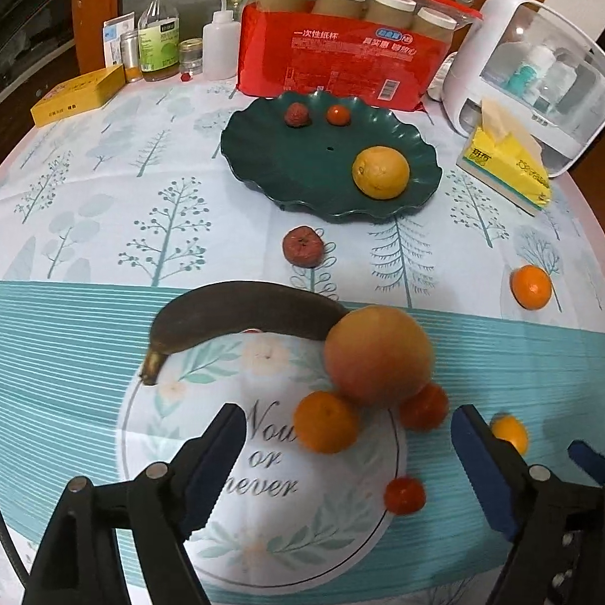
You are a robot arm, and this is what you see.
True or false: from the camera, it is false that the wrinkled red fruit at (303, 246) is left of the small red tomato at (403, 497)? -> False
If a printer prints this photo starting from its top edge, which of the wrinkled red fruit at (303, 246) or the small red tomato at (403, 497) gets printed first? -> The wrinkled red fruit
If someone meant to list the small red tomato at (403, 497) and the wrinkled red fruit at (303, 246) from left to right but mistakenly went right to left, which would they name first, the wrinkled red fruit at (303, 246) or the small red tomato at (403, 497)? -> The small red tomato
